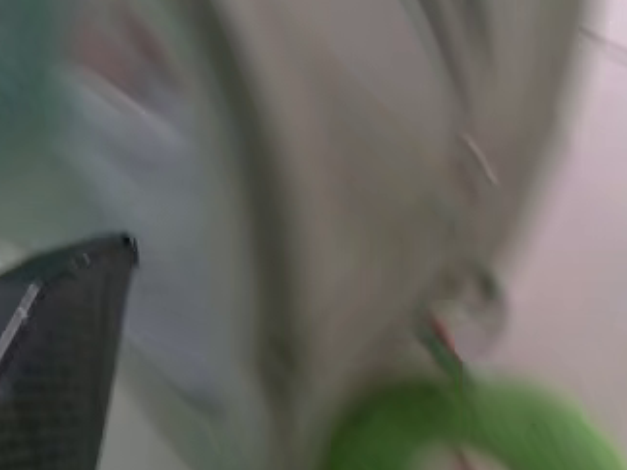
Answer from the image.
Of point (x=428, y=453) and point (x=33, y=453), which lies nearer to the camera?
point (x=33, y=453)
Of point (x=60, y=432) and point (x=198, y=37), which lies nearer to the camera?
point (x=60, y=432)
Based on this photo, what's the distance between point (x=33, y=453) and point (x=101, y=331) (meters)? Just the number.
0.022
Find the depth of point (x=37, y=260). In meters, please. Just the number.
0.082
